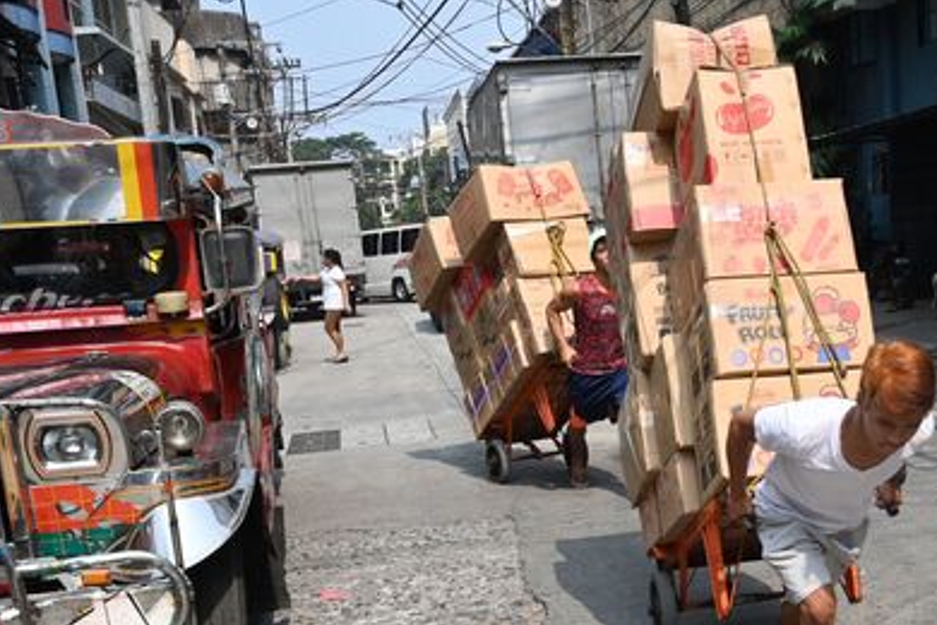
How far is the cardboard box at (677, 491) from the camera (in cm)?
382.2
